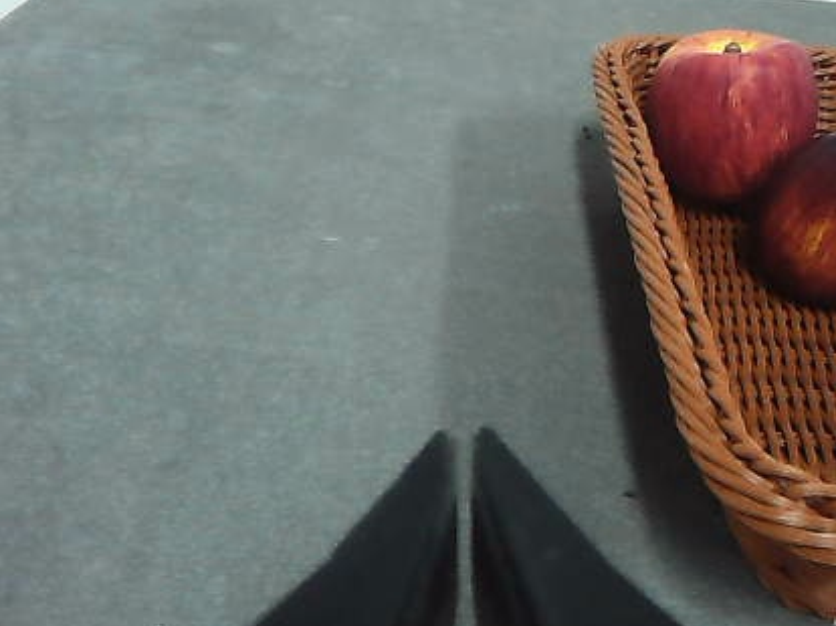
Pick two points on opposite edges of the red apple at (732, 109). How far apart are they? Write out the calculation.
Actual span ≈ 7.2 cm
Edge pixels: (732, 31), (732, 202)
Span in pixels = 202 − 31 = 171 px
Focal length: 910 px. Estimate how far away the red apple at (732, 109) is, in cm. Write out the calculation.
Depth = focal length × actual span ÷ span in pixels = 910 × 7.2 ÷ 171 = 38.3 cm
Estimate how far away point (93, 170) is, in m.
0.398
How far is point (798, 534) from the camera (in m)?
0.193
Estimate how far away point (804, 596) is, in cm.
23.2
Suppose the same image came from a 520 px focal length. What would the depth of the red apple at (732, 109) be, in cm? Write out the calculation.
Depth = focal length × actual span ÷ span in pixels = 520 × 7.2 ÷ 171 = 21.9 cm
